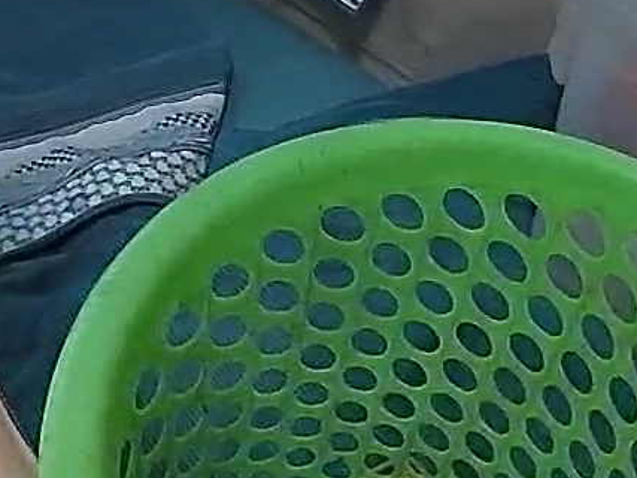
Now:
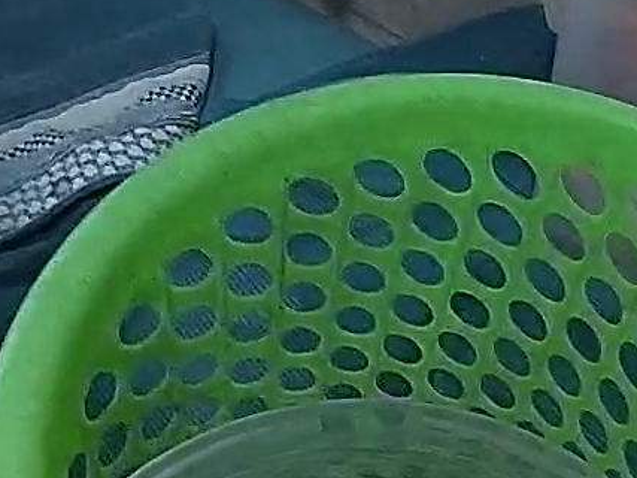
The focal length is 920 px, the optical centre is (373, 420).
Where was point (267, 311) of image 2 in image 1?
[292, 327]
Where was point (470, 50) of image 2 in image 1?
[479, 96]
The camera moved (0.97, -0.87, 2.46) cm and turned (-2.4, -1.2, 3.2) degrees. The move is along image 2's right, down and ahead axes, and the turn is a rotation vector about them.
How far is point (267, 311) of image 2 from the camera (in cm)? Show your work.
Match in image 1: (292, 327)
Lens distortion: small
With the camera's turn undone = (292, 327) rotated by (2.4, 1.2, -3.2) degrees = (305, 292)
Parallax in x = 305 - 267 = 38 px
Pixels from centre = 305 - 373 = -68 px
Depth = (focal length · move right - pixels from centre · move ahead) / parallax = (920 · 0.97 - (-68) · 2.46) / 38 = (892.4 - (-167.28)) / 38 = 1059.68 / 38 = 27.9 cm
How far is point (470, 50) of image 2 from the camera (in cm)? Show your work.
Match in image 1: (479, 96)
Lens distortion: too large to triangulate
Depth ≈ 82.7 cm
